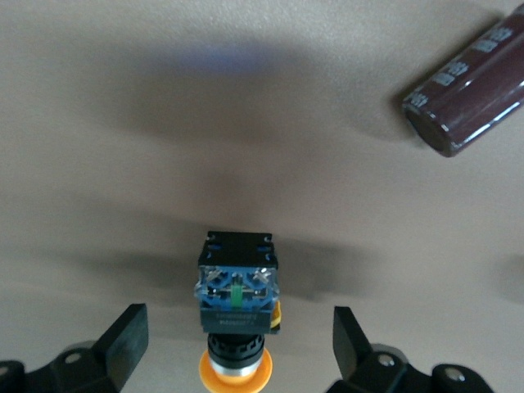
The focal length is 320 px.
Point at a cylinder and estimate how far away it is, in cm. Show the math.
Location: (467, 95)
Edge pixels: (458, 54), (508, 116)
Size in the image = sqrt((508 - 458)**2 + (116 - 54)**2) = 80 px
Actual size ~ 2.8 cm
Depth = focal length * actual size / size in the image = 320 * 2.8 / 80 = 11.2 cm
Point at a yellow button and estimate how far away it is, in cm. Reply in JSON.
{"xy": [237, 291], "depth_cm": 13.8}
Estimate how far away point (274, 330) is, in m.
0.149
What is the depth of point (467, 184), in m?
0.151
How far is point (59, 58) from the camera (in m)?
0.121
